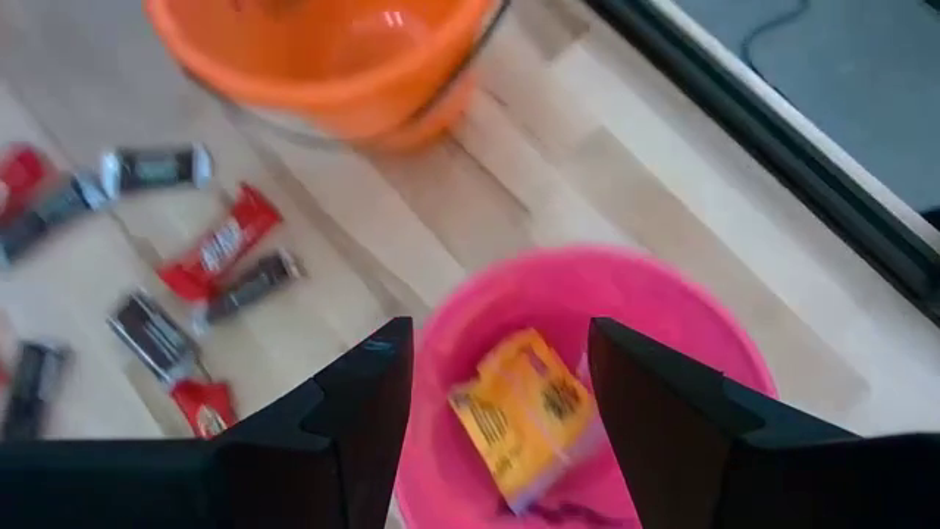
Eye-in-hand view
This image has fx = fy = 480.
**The yellow packet: lateral and vertical shift needed to align the TCP? Use metres.**
right 0.020 m, then down 0.118 m

**Estimate the distance between the camera and the yellow packet. Use metres.**
0.269 m

